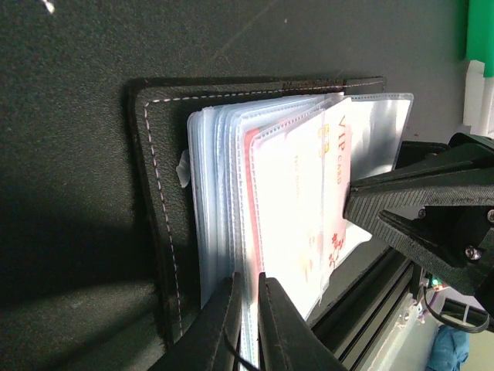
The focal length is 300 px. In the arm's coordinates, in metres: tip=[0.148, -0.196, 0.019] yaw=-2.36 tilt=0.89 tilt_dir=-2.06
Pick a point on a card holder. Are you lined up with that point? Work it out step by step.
Card holder: pixel (150, 193)
Going straight down, the gripper lands at: (249, 292)
Error right in the picture: about -0.025 m
Error up in the picture: about 0.035 m
Picture right, in the arm's axes = (cos(yaw), sin(yaw)) = (cos(-2.36), sin(-2.36)) = (-0.710, -0.704)
Picture up, in the arm's axes = (-sin(yaw), cos(yaw)) = (0.704, -0.710)
Move = error right * picture right + error up * picture up = -0.025 * (-0.710, -0.704) + 0.035 * (0.704, -0.710) = (0.042, -0.007) m
Target = tip + move = (0.148, -0.196) + (0.042, -0.007) = (0.190, -0.203) m
Distance to move = sqrt(0.042^2 + (-0.007)^2) = 0.043 m
Lined up (within 0.02 m)? 0.043 >= 0.02, so no
